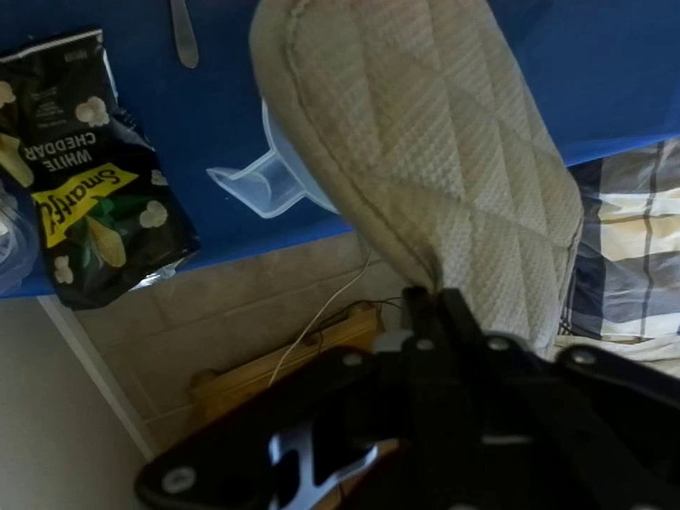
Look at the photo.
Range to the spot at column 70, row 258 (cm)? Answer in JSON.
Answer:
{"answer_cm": 32}
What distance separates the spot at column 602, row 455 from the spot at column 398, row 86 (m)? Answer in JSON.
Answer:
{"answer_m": 0.12}
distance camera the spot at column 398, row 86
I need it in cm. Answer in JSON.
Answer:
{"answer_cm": 16}
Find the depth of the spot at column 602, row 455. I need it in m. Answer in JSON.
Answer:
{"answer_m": 0.08}
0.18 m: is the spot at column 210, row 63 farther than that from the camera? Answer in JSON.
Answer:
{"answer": true}
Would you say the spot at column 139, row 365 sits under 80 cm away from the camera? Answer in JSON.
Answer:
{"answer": false}
